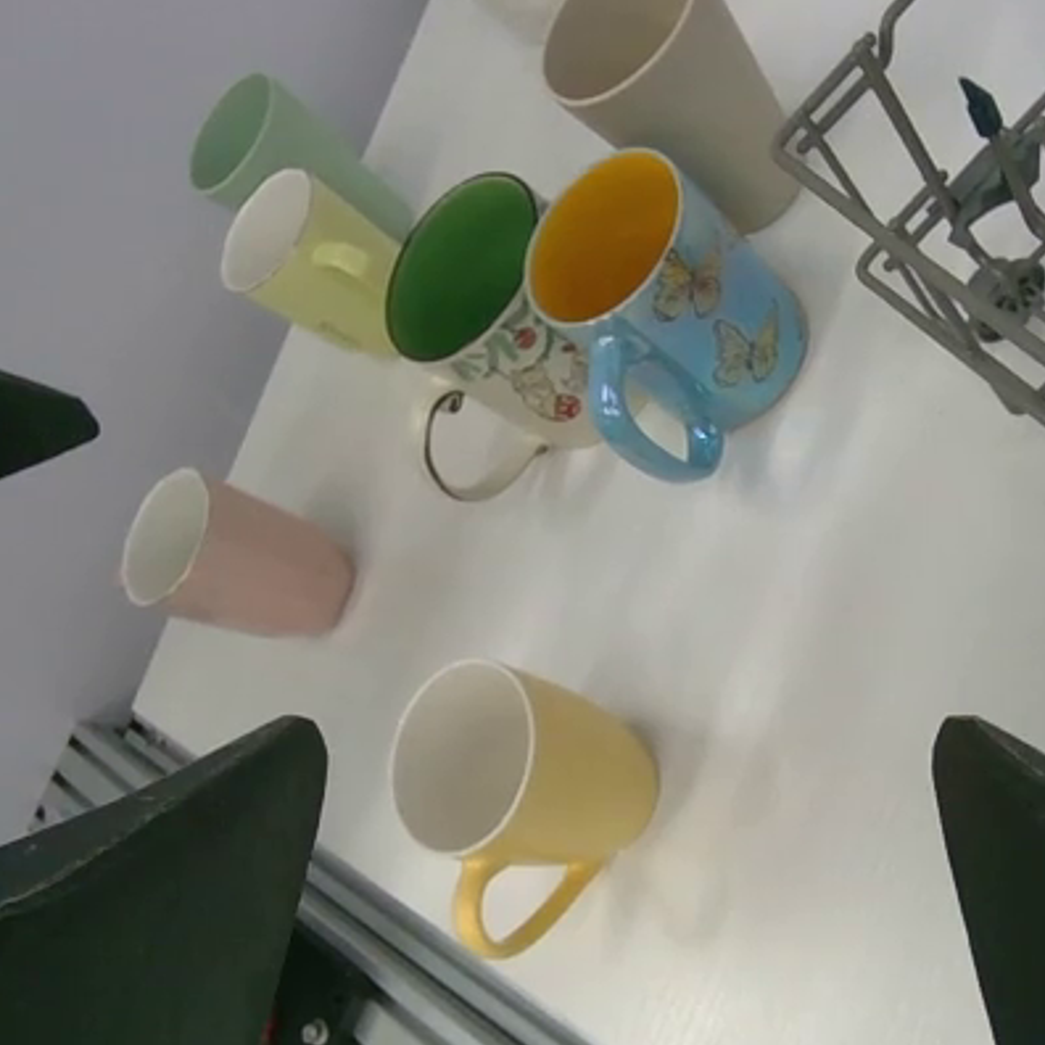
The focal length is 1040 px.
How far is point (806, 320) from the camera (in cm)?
50.0
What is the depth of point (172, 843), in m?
0.10
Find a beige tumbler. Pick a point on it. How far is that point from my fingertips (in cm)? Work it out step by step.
Where the fingertips would meet: pixel (625, 735), depth ≈ 14.9 cm
Beige tumbler: pixel (655, 69), depth ≈ 43.0 cm
Ahead = object depth − fingertip depth = 43.0 − 14.9 = 28.1 cm
Right of the fingertips ≈ 0.5 cm
Down from the fingertips ≈ -23.9 cm
Distance = √(ahead² + right² + down²) = √(28.1² + 0.5² + (-23.9)²) = 36.9 cm
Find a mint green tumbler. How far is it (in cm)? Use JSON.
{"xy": [262, 130], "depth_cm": 61.6}
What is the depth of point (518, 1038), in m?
0.48
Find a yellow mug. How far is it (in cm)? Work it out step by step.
Position in the image: (473, 782)
Edge pixels: (409, 706), (591, 878)
Size in pixels = √((591 − 409)² + (878 − 706)²) = 250 px
Physical size ≈ 10.9 cm
Depth = focal length × physical size ÷ size in pixels = 1040 × 10.9 ÷ 250 = 45.3 cm
